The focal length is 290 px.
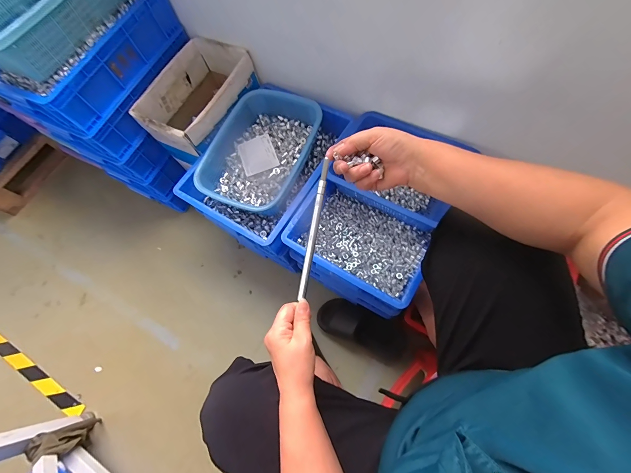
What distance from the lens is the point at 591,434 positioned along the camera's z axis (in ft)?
0.564

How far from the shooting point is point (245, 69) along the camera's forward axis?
2.519ft

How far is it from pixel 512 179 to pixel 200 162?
2.176ft

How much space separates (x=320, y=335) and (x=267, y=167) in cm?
49.8

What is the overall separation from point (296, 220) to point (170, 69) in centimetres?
57.5

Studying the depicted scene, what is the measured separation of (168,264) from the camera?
99.3 centimetres

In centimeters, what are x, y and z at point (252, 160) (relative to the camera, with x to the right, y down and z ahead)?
(-16.4, -19.9, 74.4)

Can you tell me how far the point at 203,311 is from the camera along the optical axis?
3.008 feet

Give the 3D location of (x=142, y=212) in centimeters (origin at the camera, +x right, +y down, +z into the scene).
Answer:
(-66.1, -9.0, 108.8)

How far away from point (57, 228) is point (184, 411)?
88.8 centimetres

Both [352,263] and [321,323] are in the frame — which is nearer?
[352,263]

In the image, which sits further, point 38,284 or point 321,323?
point 38,284

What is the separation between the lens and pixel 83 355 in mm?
892

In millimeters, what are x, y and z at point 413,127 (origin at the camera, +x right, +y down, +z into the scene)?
(236, -265, 691)

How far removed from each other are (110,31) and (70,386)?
990 mm

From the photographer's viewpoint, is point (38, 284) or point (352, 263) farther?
point (38, 284)

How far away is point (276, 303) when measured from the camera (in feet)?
2.986

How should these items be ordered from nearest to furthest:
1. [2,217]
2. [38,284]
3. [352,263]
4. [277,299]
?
[352,263] < [277,299] < [38,284] < [2,217]

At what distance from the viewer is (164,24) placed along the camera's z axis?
2.488 feet

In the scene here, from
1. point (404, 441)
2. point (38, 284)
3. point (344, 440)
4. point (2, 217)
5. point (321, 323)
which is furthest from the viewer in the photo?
point (2, 217)

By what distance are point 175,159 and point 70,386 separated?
763 mm

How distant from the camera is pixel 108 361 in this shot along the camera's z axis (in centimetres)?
88.5

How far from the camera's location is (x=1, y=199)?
1.070m
